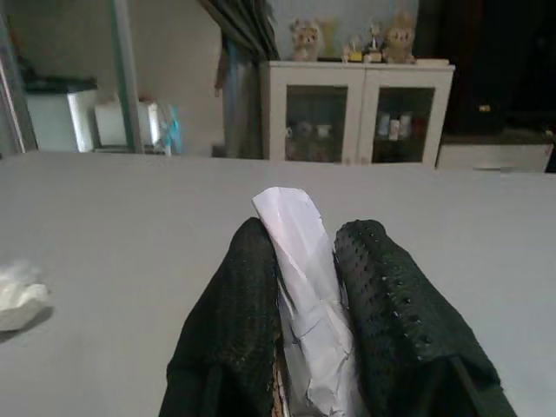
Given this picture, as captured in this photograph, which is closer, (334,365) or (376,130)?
(334,365)

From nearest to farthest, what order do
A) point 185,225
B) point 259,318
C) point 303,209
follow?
point 259,318 → point 303,209 → point 185,225

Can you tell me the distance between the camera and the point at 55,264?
1.081ft

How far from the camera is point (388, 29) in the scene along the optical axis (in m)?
1.406

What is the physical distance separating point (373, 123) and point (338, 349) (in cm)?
130.9

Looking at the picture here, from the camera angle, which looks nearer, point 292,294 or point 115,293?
point 292,294

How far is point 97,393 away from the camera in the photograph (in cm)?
20.7

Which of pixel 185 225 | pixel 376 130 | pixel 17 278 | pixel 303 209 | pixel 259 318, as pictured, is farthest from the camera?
pixel 376 130

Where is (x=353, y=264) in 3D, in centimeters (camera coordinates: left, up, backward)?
(-1.6, -1.2, -7.8)

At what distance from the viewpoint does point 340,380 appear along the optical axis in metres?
0.065

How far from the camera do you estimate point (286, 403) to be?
0.080 metres

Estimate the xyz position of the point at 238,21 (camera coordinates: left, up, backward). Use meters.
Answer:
(0.160, 0.715, -1.327)

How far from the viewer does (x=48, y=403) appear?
0.657ft

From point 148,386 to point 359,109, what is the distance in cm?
120.7

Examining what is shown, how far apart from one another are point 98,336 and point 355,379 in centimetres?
23.8

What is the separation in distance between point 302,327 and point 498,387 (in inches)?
1.40

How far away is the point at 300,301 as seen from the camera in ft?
0.249

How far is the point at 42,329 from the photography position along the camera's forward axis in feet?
0.828

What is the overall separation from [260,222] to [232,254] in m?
0.015

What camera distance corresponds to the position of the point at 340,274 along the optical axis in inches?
3.38

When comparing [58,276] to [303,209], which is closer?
[303,209]

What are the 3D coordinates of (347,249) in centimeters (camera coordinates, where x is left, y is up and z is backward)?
(-1.6, -1.0, -8.5)

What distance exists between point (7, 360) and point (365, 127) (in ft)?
4.056
